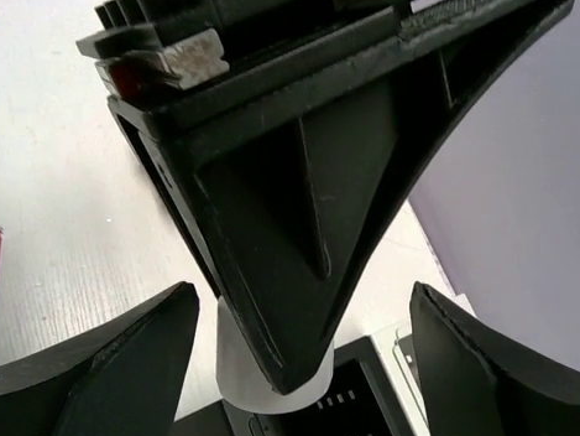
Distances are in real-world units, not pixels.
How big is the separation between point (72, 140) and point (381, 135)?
36.4 cm

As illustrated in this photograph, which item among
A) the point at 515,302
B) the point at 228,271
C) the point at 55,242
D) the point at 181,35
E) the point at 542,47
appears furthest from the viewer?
the point at 515,302

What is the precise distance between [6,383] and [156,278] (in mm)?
323

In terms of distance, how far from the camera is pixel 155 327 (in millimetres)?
115

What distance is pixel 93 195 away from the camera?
1.309 ft

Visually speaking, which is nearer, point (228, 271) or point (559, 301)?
point (228, 271)

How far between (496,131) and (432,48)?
46.4 cm

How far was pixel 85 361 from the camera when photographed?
8.7cm

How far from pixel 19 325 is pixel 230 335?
0.256 metres

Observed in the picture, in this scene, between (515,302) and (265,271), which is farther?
(515,302)

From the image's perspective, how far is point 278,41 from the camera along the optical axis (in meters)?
0.089

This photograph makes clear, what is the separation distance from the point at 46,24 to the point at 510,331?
0.557 m

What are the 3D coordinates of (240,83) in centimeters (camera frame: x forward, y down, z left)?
(7.8, -2.1, 0.8)

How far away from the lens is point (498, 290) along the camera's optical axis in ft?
1.725

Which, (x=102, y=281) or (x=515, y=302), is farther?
(x=515, y=302)

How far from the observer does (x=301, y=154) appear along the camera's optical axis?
0.095 meters

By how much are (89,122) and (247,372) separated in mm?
357

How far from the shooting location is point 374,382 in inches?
11.19

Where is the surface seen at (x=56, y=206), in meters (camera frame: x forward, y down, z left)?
(0.380, -0.009, 0.177)

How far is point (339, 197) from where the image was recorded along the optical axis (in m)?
0.112

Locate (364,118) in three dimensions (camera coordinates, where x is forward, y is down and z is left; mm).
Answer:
(107, -22, -17)

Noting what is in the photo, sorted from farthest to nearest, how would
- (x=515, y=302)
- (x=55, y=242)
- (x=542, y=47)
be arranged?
(x=515, y=302) → (x=542, y=47) → (x=55, y=242)

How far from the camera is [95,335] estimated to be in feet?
0.337
